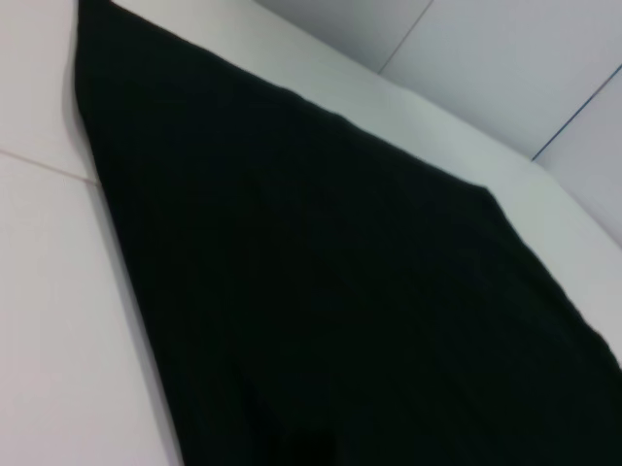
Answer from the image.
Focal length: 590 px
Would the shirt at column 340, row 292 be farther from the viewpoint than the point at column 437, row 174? no
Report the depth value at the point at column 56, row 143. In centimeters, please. approx. 33 cm
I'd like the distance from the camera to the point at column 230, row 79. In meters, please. approx. 0.55 m
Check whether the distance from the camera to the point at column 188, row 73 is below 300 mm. no
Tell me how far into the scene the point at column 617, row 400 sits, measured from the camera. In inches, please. approx. 20 in
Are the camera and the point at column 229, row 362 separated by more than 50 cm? no
